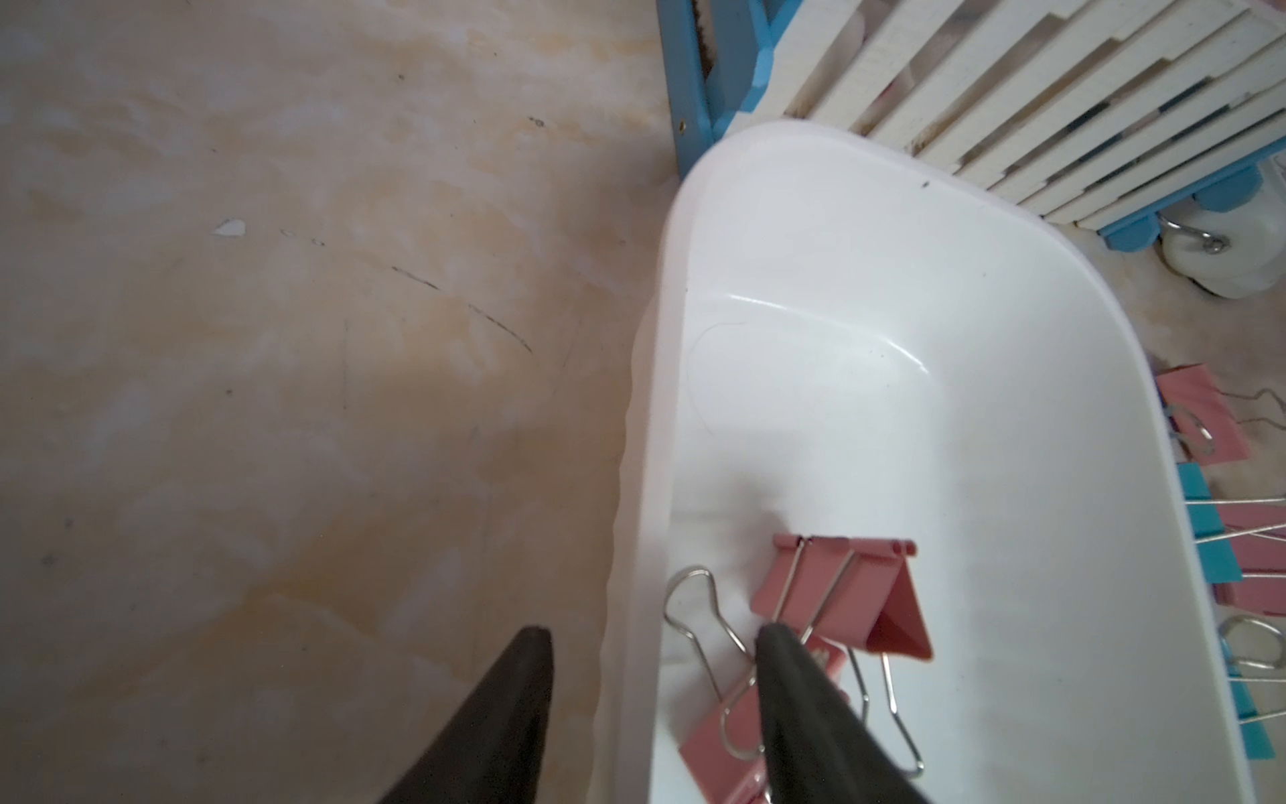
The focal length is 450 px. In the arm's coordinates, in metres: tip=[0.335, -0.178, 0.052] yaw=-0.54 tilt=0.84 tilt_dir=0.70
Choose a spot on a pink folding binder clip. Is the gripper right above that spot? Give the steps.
Pink folding binder clip: pixel (854, 573)
Going straight down, the gripper lands at: (599, 625)
Error right in the picture ≈ 0.057 m
Error up in the picture ≈ 0.014 m
Picture right, in the arm's axes = (cos(yaw), sin(yaw)) = (cos(-0.54), sin(-0.54)) = (0.858, -0.514)
Picture up, in the arm's axes = (-sin(yaw), cos(yaw)) = (0.514, 0.858)
Move = error right · picture right + error up · picture up = 0.057 · (0.858, -0.514) + 0.014 · (0.514, 0.858) = (0.056, -0.017) m
Goal = tip + move = (0.335, -0.178) + (0.056, -0.017) = (0.391, -0.195) m
Distance to move = √(0.056² + (-0.017)²) = 0.059 m
Lined up (within 0.02 m)? 0.059 ≥ 0.02, so no
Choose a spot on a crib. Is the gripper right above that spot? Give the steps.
Crib: pixel (1100, 110)
Going straight down, the gripper lands at: (599, 625)
Error right in the picture ≈ 0.195 m
Error up in the picture ≈ 0.184 m
Picture right, in the arm's axes = (cos(yaw), sin(yaw)) = (cos(-0.54), sin(-0.54)) = (0.858, -0.514)
Picture up, in the arm's axes = (-sin(yaw), cos(yaw)) = (0.514, 0.858)
Move = error right · picture right + error up · picture up = 0.195 · (0.858, -0.514) + 0.184 · (0.514, 0.858) = (0.262, 0.058) m
Goal = tip + move = (0.335, -0.178) + (0.262, 0.058) = (0.597, -0.120) m
Distance to move = √(0.262² + 0.058²) = 0.268 m
Lined up (within 0.02 m)? 0.268 ≥ 0.02, so no
